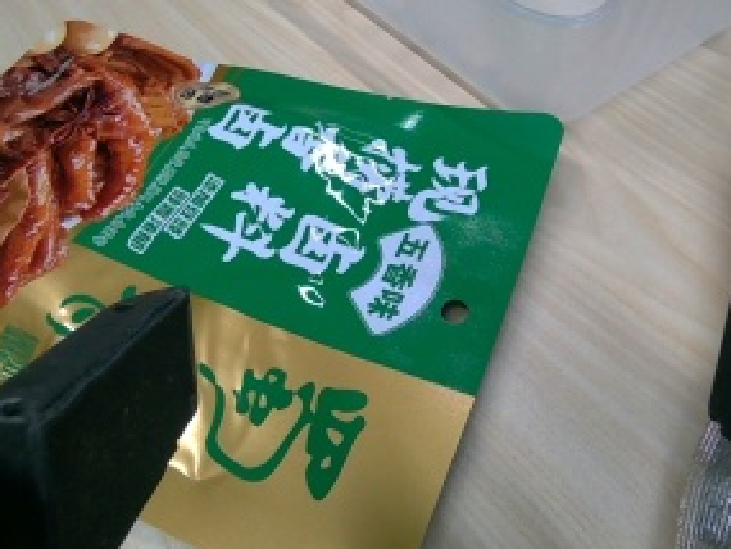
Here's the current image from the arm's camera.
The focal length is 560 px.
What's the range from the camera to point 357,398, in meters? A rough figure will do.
Approx. 0.15 meters.
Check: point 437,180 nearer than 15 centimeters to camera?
Nope.
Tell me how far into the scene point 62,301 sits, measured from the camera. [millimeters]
Approx. 170 millimeters.
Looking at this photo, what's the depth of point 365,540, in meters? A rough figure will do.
Approx. 0.13 meters.
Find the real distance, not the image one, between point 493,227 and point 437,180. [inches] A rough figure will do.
Approx. 1 inch.
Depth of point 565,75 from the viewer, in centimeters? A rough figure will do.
Approx. 18 centimeters.
